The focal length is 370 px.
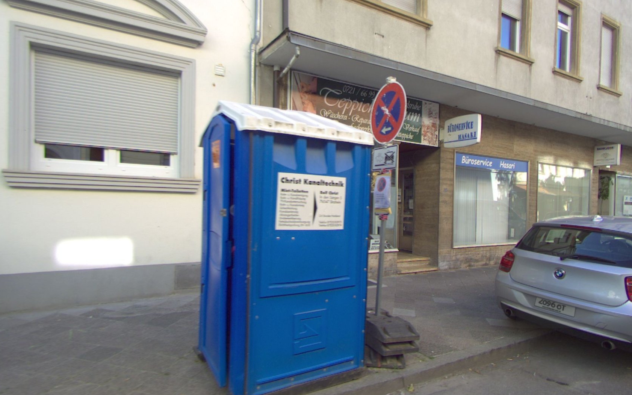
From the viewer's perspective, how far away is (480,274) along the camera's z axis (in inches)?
291

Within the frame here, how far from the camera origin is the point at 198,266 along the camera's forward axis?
5.51 metres

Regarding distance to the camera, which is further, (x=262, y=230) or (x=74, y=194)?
(x=74, y=194)

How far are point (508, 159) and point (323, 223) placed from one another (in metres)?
8.24

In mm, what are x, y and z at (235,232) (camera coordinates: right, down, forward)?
(-577, 238, 2639)

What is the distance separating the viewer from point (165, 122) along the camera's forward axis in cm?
547

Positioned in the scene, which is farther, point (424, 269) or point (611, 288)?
point (424, 269)

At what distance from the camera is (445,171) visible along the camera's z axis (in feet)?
27.1

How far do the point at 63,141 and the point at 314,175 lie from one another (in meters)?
4.01

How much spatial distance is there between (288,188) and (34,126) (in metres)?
3.95

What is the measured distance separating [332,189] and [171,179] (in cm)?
320

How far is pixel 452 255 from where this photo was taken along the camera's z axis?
8360 millimetres

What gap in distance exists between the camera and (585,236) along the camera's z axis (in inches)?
197

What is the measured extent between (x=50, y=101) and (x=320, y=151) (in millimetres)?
3988

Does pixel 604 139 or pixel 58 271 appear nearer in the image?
pixel 58 271

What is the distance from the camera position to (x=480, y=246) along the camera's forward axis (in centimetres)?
885

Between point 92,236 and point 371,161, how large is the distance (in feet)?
12.1

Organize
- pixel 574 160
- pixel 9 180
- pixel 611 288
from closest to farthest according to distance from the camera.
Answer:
pixel 611 288 < pixel 9 180 < pixel 574 160

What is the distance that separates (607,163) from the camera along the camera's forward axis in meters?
12.3

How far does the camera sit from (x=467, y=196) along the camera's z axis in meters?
9.46

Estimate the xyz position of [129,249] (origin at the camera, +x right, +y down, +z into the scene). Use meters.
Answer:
(-2.56, 0.69, 5.02)

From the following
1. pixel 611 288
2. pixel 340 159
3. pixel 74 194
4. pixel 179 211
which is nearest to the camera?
pixel 340 159

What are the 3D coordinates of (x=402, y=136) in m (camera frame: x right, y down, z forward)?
(1.75, -1.19, 7.54)
